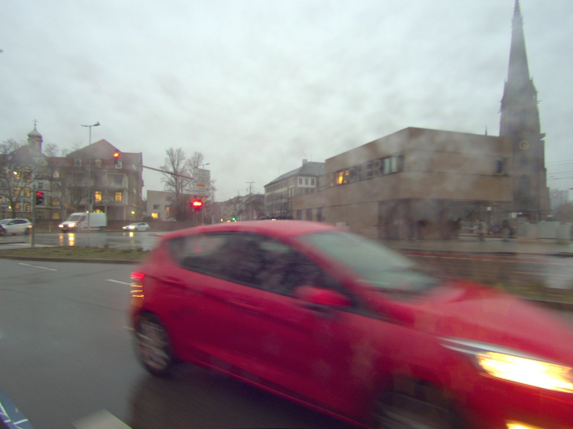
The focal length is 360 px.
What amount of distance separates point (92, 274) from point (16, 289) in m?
2.01

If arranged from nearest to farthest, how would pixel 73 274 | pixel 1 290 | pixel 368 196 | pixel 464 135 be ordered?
pixel 1 290
pixel 73 274
pixel 464 135
pixel 368 196

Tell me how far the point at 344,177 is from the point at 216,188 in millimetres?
11664

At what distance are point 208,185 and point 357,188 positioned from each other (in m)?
13.2

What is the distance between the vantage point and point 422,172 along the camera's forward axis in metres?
24.2

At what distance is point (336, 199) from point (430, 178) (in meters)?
10.6

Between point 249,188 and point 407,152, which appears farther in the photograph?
point 249,188

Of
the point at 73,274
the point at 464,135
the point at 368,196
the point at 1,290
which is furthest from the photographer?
the point at 368,196

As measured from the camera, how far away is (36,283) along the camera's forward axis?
8.20m

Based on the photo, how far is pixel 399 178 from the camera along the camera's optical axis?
2488 cm

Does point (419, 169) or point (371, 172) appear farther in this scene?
point (371, 172)

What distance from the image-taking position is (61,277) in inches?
355

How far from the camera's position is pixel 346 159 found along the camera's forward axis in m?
31.7

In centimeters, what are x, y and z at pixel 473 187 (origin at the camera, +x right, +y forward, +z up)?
(1316, 2562, 187)

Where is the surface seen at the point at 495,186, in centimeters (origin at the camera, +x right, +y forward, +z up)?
(1506, 2634, 195)

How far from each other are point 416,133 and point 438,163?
2.59m

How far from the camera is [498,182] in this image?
26.4 metres

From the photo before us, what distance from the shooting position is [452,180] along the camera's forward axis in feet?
82.1

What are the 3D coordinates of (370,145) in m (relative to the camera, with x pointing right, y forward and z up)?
(6.62, 28.34, 5.27)

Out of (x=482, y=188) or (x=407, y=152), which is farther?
(x=482, y=188)

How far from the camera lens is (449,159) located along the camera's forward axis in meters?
25.1

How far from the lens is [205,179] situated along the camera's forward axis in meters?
32.1

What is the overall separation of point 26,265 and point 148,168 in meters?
16.8
